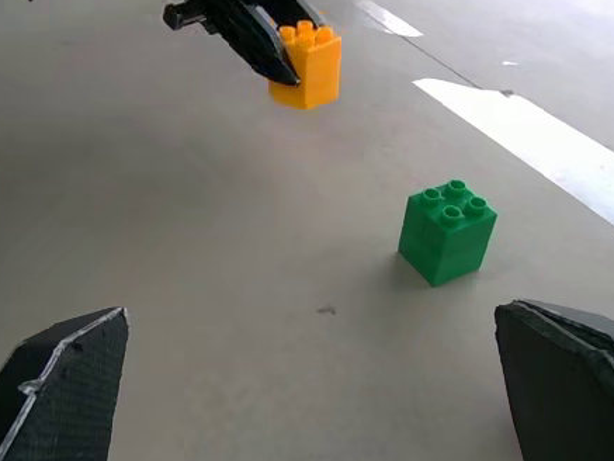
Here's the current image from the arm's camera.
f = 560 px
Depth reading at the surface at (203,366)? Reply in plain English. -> Somewhere near 240mm.
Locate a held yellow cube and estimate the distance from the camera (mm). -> (307,61), 333mm
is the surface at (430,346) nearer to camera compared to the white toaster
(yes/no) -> I'd need a view that shows the white toaster, and this one doesn't.
